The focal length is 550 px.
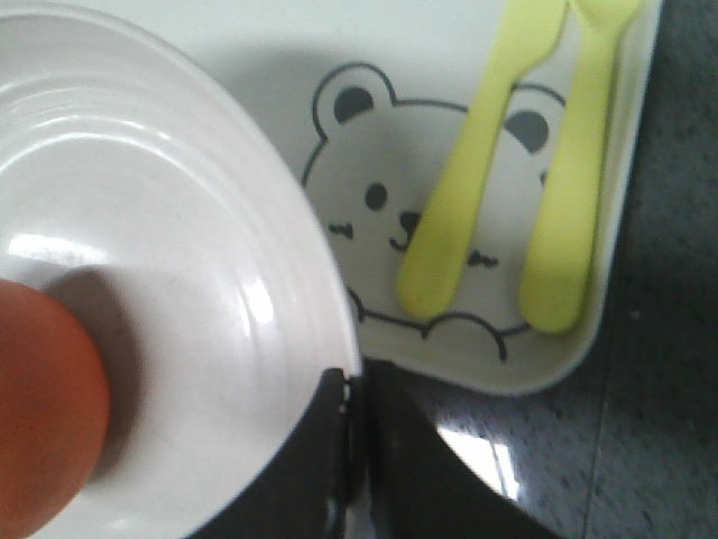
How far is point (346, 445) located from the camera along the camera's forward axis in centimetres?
8.7

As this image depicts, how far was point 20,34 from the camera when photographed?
133mm

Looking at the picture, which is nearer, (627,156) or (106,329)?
(106,329)

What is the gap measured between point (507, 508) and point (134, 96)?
12.3 cm

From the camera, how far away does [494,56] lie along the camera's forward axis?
0.211m

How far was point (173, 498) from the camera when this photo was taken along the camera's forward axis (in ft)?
0.509

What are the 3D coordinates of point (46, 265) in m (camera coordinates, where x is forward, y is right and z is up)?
(0.159, -0.088, -0.003)

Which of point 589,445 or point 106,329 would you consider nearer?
point 106,329

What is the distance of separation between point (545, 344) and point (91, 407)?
0.481 ft

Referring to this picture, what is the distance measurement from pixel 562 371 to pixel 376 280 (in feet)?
0.246

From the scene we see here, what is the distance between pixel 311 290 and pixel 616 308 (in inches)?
4.93

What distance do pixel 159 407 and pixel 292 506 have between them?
0.331ft

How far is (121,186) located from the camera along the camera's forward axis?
14.8cm

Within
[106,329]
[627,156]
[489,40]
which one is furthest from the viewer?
[489,40]

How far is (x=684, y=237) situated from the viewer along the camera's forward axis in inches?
7.69

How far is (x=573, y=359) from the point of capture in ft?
0.621

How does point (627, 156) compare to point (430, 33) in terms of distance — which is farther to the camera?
point (430, 33)

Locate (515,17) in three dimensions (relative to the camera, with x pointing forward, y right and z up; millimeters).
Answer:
(210, 60, 90)

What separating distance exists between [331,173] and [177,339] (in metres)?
0.103

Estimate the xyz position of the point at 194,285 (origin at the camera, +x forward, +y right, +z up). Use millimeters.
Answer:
(147, -43, -8)

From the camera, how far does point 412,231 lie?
21.7 cm

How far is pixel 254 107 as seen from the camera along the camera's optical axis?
24.0 centimetres

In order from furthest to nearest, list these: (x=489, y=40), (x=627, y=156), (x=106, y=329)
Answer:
(x=489, y=40) → (x=627, y=156) → (x=106, y=329)
